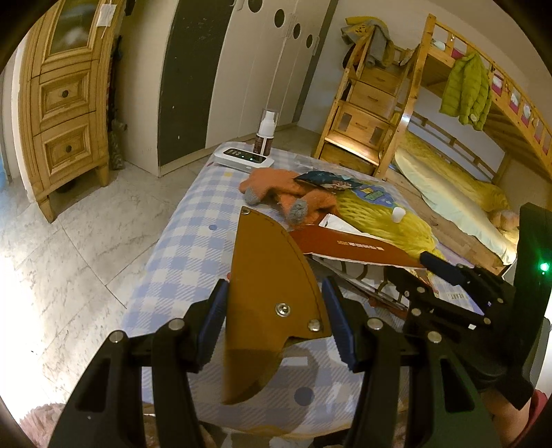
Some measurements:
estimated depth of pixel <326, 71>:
203 cm
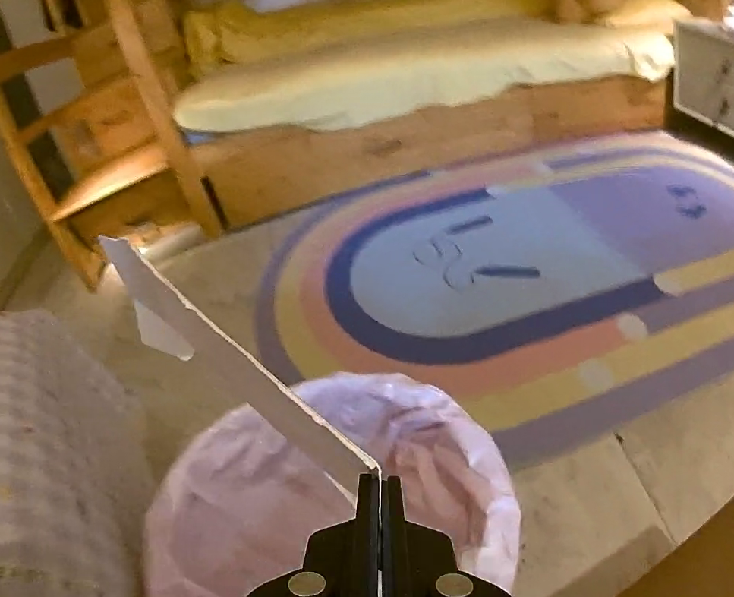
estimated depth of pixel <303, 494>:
43 cm
